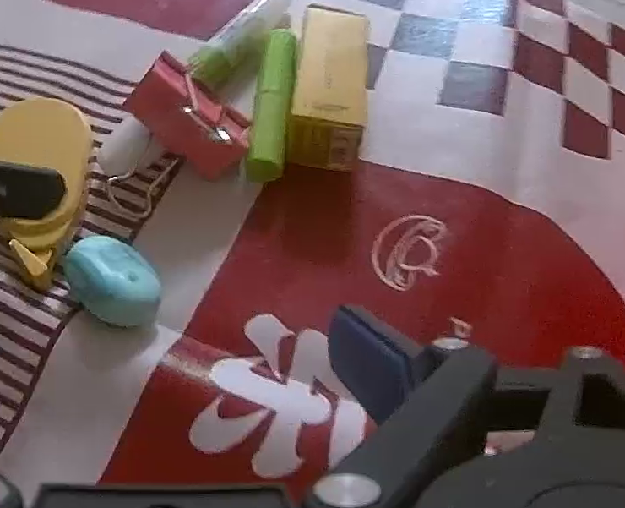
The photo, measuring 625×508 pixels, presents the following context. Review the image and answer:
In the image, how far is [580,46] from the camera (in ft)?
1.06

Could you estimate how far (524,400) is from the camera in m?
0.09

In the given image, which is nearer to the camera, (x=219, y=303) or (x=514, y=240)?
(x=219, y=303)

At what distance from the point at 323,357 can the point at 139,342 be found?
0.07 m

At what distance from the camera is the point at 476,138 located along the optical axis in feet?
0.92

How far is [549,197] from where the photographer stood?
10.72 inches

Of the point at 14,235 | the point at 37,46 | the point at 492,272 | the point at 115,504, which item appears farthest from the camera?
the point at 37,46

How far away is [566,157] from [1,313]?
0.842ft

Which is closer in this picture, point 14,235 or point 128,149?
point 14,235

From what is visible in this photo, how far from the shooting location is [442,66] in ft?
1.00

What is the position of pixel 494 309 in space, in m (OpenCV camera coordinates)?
(0.073, 0.023, 0.245)

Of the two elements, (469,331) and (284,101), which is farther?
(284,101)

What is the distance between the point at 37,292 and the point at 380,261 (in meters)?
0.13

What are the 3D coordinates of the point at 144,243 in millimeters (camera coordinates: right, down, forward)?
(-67, -4, 246)

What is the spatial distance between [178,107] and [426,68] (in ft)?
0.44

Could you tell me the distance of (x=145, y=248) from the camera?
0.804 feet

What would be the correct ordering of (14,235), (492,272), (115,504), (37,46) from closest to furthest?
(115,504) < (14,235) < (492,272) < (37,46)

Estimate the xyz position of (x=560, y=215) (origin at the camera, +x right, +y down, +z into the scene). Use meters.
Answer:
(0.113, -0.014, 0.270)

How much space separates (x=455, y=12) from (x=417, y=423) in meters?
0.30

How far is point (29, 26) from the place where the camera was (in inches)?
11.75

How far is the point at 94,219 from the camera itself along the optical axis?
248 millimetres

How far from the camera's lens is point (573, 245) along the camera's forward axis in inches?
10.41

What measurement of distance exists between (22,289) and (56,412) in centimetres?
5.0
